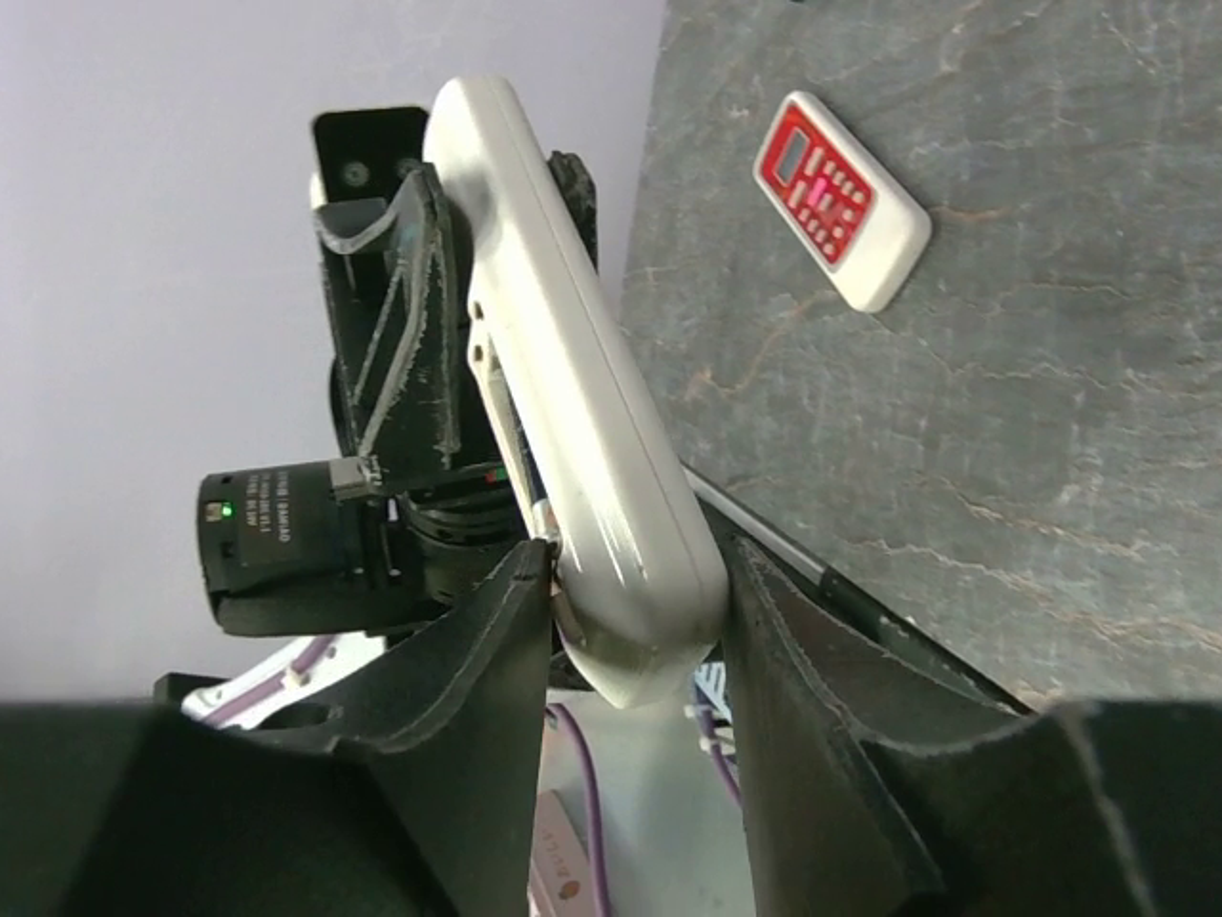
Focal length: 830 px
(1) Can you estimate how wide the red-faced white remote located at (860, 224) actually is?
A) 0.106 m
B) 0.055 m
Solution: B
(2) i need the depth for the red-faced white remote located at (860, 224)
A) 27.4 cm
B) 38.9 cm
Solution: B
